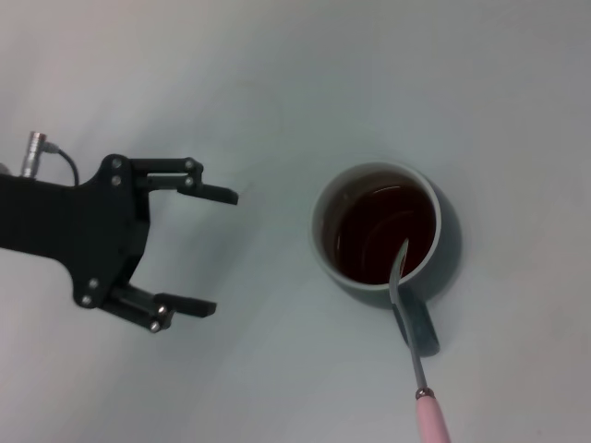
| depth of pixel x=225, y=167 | 0.46 m |
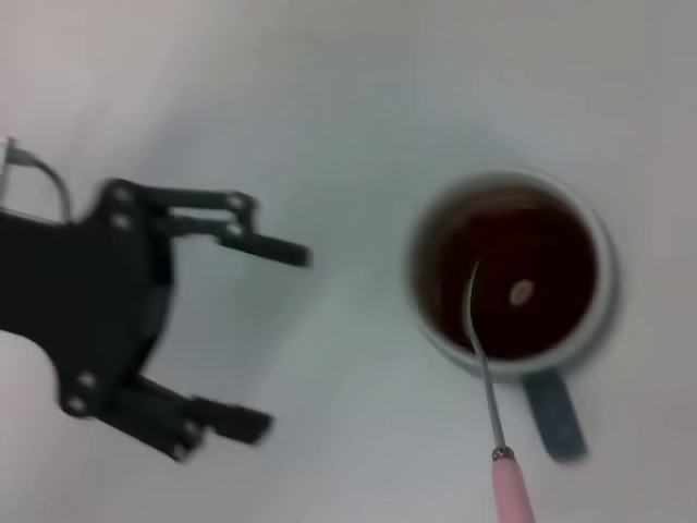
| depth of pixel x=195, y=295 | 0.40 m |
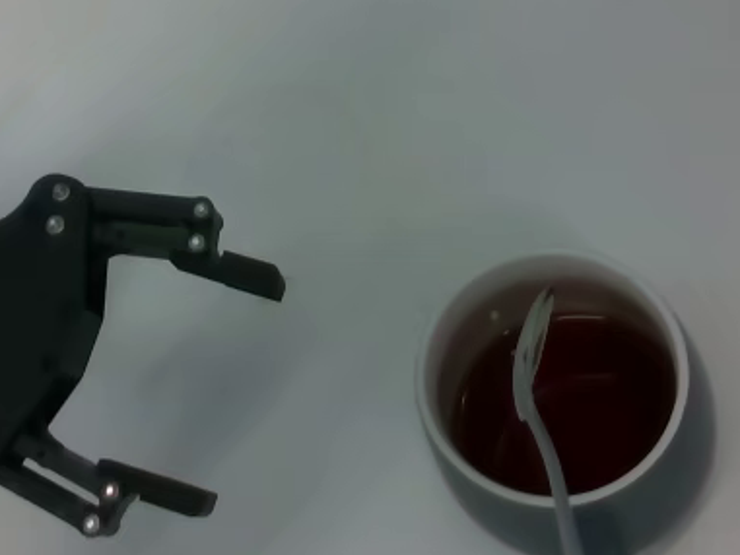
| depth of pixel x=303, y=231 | 0.48 m |
